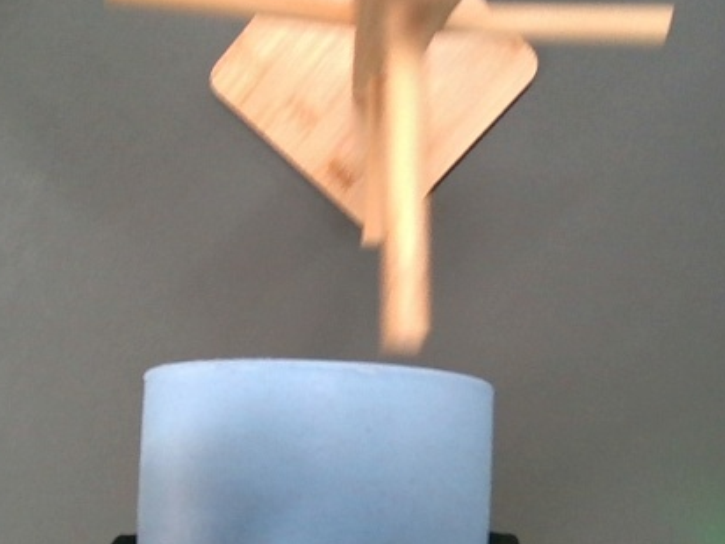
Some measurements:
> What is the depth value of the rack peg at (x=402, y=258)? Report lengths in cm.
16 centimetres
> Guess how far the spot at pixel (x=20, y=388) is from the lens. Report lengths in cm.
51 centimetres
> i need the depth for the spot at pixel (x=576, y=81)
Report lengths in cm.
48 centimetres
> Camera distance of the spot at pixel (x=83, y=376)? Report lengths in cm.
51 centimetres
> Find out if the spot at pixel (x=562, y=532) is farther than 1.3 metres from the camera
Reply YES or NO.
NO
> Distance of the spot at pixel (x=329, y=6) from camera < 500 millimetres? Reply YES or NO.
YES
